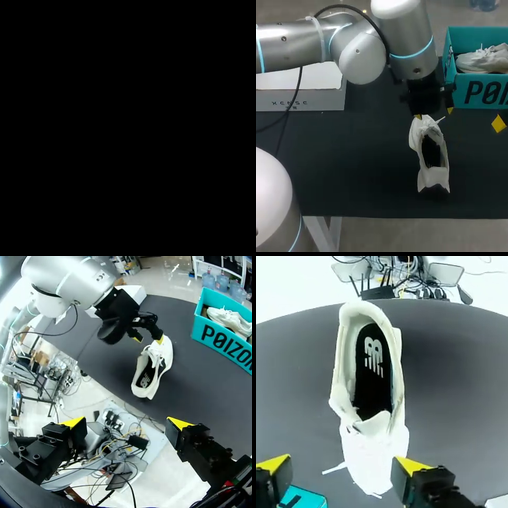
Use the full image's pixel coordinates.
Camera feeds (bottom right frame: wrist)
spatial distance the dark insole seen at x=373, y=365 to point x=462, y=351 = 0.166m
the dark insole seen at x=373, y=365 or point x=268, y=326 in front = the dark insole seen at x=373, y=365
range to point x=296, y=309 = 1.101m
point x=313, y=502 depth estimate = 0.251m
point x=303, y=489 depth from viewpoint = 0.284m
